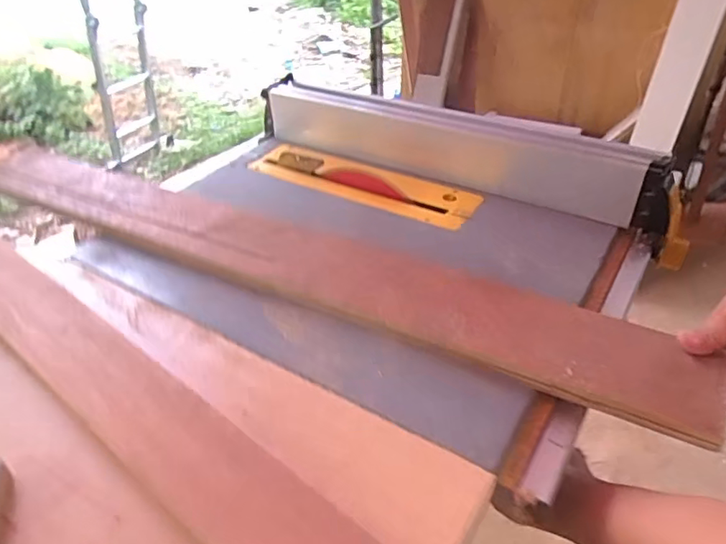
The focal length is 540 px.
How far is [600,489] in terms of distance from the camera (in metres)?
0.460

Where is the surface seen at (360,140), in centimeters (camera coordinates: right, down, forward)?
(-0.3, -20.8, 85.7)

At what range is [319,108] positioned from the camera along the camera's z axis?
2.875 ft

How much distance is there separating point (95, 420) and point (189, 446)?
3.71 inches

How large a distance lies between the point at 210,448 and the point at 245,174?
0.491 meters

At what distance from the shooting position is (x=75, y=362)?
49.9 cm

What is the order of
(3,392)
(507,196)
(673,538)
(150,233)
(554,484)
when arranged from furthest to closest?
(507,196), (150,233), (3,392), (554,484), (673,538)

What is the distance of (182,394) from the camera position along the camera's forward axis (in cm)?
46.1

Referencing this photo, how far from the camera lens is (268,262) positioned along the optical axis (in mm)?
606

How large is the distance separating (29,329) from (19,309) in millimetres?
38

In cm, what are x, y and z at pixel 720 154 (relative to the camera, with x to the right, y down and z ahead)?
(142.8, -46.9, 216.9)

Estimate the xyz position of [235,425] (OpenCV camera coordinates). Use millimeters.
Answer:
(-102, 124, 432)

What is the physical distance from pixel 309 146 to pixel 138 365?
1.668 feet

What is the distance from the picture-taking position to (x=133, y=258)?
66.0 centimetres

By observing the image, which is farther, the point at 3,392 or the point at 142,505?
the point at 3,392

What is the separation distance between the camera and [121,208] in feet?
2.345

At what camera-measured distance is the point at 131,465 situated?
41.8 centimetres

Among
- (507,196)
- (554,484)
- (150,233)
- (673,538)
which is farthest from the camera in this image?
(507,196)

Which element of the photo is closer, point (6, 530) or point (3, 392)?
point (6, 530)

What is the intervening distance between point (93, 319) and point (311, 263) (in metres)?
0.229

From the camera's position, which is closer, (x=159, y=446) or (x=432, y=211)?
(x=159, y=446)

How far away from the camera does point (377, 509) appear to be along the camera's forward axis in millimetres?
394

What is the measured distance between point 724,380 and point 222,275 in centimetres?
49.6
